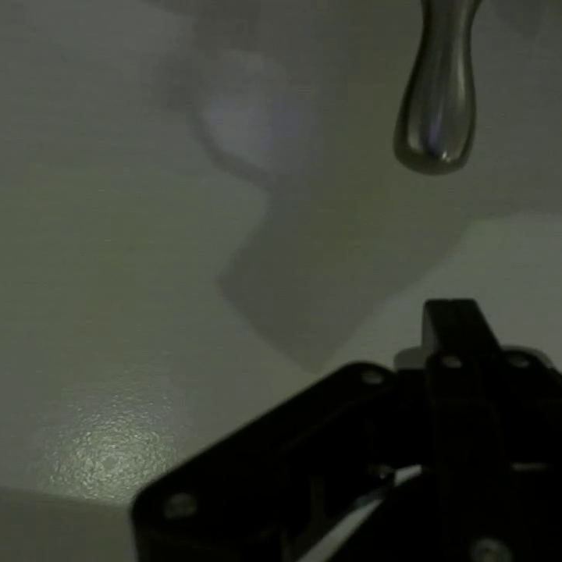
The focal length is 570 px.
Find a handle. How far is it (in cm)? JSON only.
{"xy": [436, 123], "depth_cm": 18.2}
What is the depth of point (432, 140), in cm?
18.2
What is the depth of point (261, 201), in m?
0.330
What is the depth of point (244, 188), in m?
0.327
